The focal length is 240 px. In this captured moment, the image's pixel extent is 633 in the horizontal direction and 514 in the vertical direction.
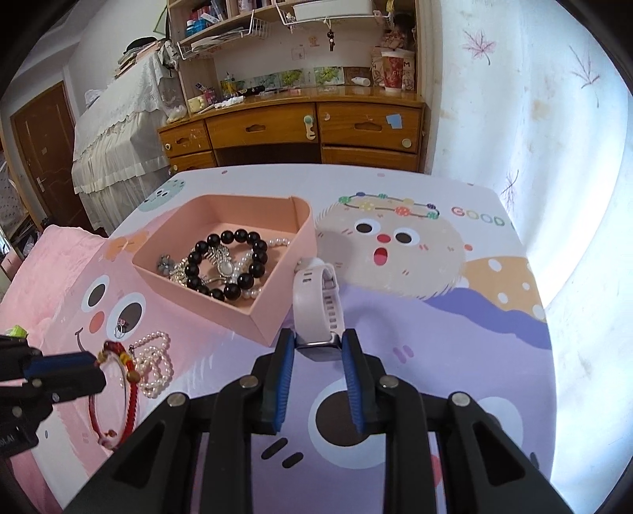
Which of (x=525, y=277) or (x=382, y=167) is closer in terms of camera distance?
(x=525, y=277)

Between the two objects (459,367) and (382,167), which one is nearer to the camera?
(459,367)

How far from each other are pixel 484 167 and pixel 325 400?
43.9 cm

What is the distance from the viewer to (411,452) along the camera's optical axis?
1.80 inches

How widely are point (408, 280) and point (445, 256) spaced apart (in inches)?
2.23

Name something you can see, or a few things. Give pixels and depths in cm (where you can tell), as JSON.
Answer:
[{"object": "curtain", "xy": [533, 99]}, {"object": "black bead bracelet", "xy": [227, 237]}, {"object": "red cord bracelet", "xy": [132, 389]}, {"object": "cartoon-print mat", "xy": [454, 356], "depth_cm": 15.7}, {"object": "pink tray", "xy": [257, 320], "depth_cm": 15.3}, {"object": "pale pink smartwatch", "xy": [314, 304], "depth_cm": 11.9}]

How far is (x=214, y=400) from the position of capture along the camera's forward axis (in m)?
0.070

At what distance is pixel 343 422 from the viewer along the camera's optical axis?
138mm

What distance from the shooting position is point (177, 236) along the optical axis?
25.6 cm

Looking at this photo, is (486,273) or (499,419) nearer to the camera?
(499,419)

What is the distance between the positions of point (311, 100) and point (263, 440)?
0.843m

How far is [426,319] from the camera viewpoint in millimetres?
181

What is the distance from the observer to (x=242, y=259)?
0.237m

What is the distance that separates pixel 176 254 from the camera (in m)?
0.254

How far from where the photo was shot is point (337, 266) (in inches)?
9.03

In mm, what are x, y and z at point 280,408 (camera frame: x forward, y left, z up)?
(71, 12, -45)

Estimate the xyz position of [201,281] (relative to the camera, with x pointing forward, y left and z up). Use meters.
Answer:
(0.210, 0.110, -0.009)

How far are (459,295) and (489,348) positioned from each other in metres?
0.057
